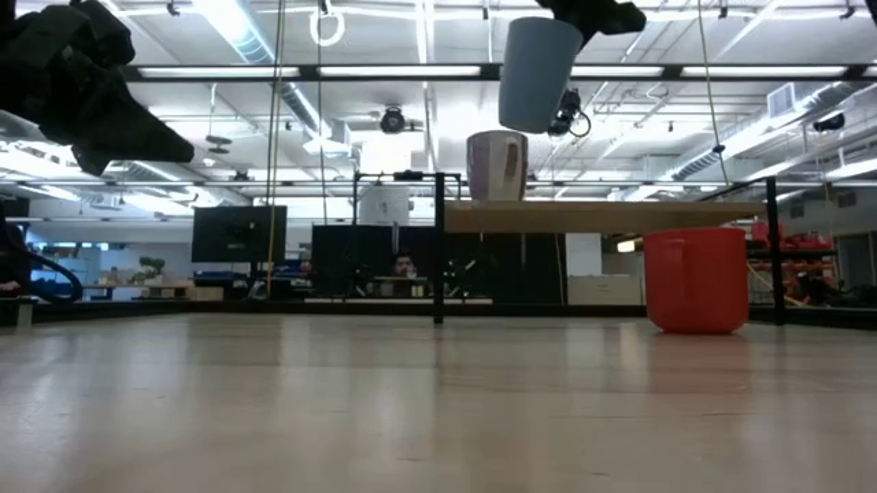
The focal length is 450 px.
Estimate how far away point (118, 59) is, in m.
0.404
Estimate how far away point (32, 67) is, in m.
0.279
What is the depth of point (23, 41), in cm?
27.9
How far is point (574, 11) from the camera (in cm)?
47.0
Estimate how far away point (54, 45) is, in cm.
28.6
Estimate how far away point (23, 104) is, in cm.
32.9
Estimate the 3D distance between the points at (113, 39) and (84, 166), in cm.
11.9
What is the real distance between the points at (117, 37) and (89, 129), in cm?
9.8
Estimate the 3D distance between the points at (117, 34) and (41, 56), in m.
0.116
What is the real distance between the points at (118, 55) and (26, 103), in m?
0.097
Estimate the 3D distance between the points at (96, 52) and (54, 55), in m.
0.108
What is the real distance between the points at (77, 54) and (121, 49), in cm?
5.6
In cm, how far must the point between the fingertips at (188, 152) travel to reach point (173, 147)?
1.7
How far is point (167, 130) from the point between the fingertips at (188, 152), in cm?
2.4
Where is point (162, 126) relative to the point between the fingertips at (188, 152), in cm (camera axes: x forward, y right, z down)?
-2.0, -1.1, -1.8
